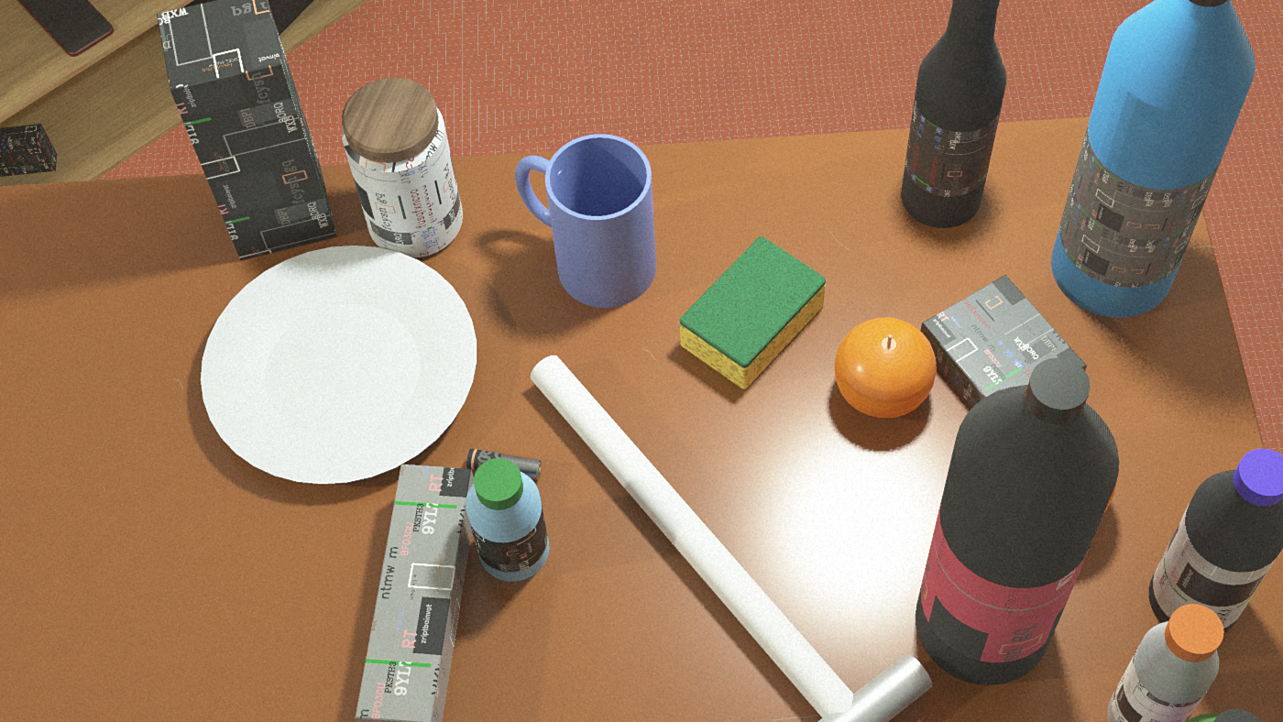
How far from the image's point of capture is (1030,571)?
3.277 ft

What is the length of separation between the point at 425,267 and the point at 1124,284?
0.496 metres

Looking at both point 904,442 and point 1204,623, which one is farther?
point 904,442

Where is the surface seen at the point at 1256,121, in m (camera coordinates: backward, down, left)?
(-2.536, -0.337, -0.866)

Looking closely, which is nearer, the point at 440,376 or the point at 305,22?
the point at 440,376

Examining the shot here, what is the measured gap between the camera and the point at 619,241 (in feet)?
4.068

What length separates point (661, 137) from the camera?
2.561 meters

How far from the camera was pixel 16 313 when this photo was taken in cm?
132.6

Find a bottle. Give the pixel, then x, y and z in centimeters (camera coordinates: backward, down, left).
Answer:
[1014, 525], at (-95.5, 8.7, -19.8)

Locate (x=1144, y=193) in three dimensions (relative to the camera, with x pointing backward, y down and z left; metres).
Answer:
(-1.161, -0.108, -0.324)

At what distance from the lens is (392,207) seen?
4.185ft

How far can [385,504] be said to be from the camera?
1234mm

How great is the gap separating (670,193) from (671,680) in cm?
38.6

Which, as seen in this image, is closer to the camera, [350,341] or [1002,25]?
[350,341]

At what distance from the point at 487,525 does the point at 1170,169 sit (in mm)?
486

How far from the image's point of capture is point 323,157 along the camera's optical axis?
2.567 m

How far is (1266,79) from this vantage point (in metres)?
2.573

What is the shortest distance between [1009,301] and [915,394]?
0.111 m
